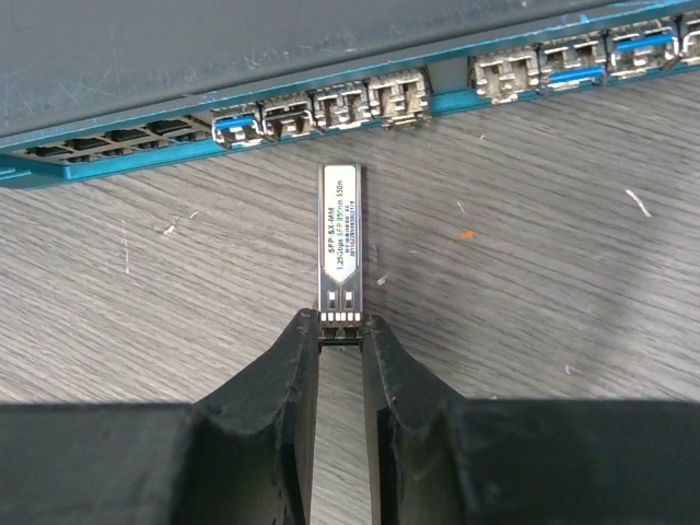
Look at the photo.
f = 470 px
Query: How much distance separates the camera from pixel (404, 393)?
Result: 8.3 centimetres
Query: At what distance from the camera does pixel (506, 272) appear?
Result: 14.1 centimetres
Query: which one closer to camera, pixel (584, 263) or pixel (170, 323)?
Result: pixel (584, 263)
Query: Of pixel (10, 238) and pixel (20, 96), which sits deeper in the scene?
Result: pixel (10, 238)
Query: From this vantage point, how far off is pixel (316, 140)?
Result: 15.3 centimetres
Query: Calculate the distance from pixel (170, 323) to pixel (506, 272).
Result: 11.6 centimetres
